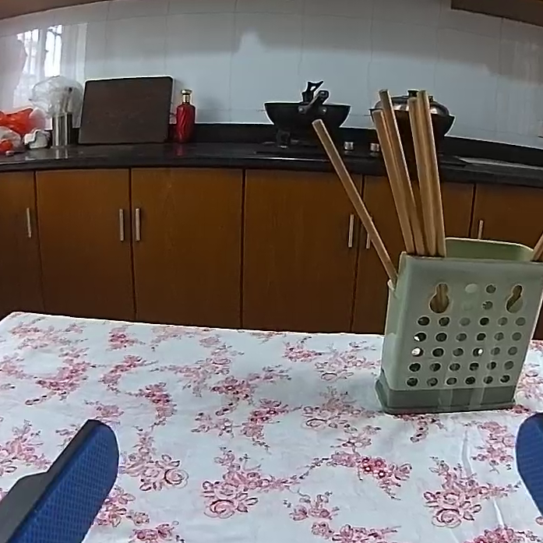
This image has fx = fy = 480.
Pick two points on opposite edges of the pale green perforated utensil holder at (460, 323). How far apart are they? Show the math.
Actual size ≈ 15.5 cm
Edge pixels: (452, 410), (475, 239)
Size in the image = √((475 - 452)² + (410 - 239)²) = 173 px
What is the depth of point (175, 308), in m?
1.613
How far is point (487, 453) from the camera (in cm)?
34.9
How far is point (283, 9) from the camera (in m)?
1.824
